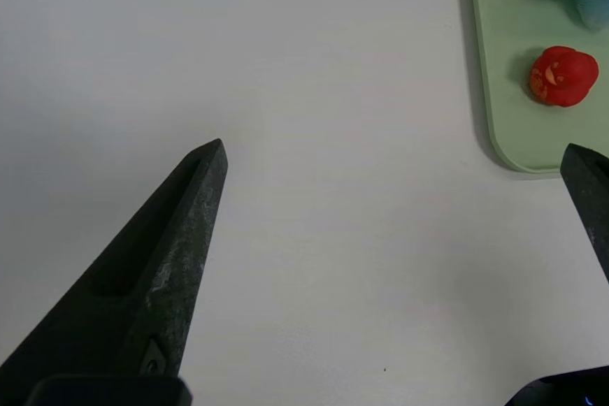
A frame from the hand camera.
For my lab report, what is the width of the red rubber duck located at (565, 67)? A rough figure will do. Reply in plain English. Close to 4 centimeters.
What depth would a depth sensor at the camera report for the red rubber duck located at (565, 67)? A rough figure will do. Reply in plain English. Its depth is about 32 centimeters.
